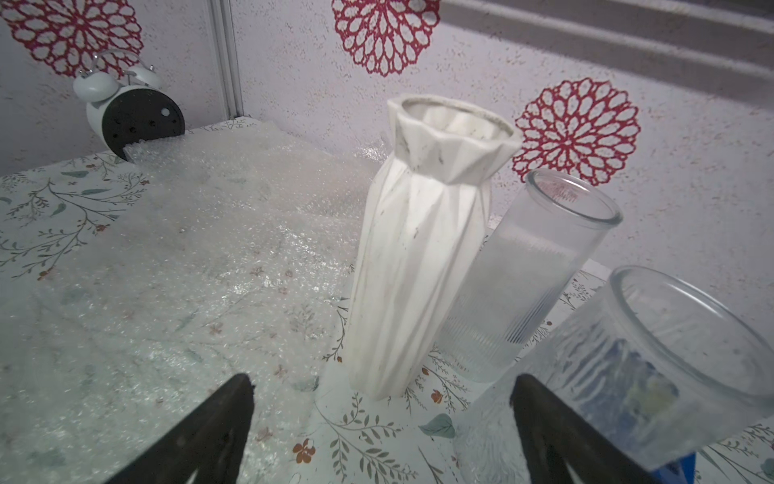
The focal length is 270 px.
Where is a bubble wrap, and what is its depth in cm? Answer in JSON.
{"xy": [197, 295], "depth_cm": 30.9}
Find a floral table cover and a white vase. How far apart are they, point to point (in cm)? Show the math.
Floral table cover: at (367, 441), depth ≈ 23.7 cm
White vase: at (425, 217), depth ≈ 13.7 cm
Difference across the image ≈ 18.0 cm
Depth difference = 23.7 - 13.7 = 10.0 cm
Straight-line distance = sqrt(difference across the image^2 + depth difference^2) = sqrt(18.0^2 + 10.0^2) = 20.6 cm
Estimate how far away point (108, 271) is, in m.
0.311
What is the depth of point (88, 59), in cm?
46.4
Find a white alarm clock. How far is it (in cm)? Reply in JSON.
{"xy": [133, 113], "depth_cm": 41.3}
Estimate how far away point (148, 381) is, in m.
0.240
